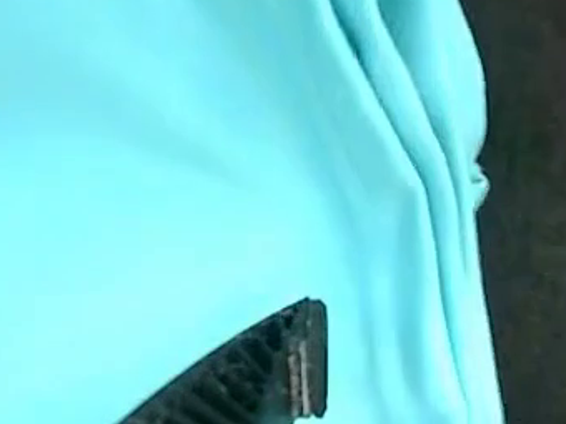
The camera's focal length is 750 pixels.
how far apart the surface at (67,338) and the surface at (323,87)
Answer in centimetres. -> 7.4 centimetres.
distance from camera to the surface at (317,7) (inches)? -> 4.8 inches.
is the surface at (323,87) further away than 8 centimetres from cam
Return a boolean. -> True
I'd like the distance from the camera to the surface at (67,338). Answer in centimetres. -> 15.7 centimetres.
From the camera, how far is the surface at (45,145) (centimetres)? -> 14.5 centimetres.
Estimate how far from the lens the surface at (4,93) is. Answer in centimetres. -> 14.4 centimetres.
